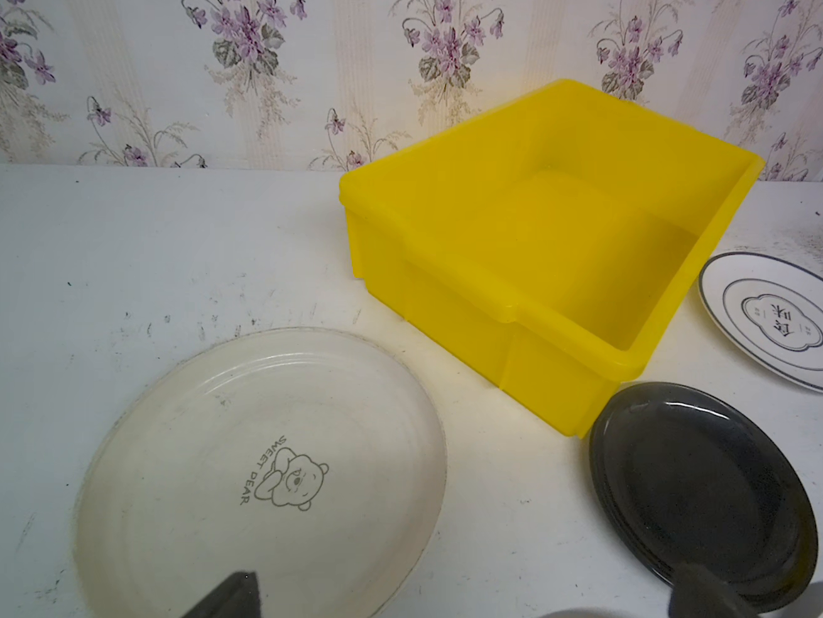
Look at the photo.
### Would the cream bear plate seen at (272, 465) be left of centre in a horizontally flipped copy of this image?
no

### If the camera swivels sideways, in which direction, left or right, does the black plate seen at (696, 484) get centred before it is lost?
right

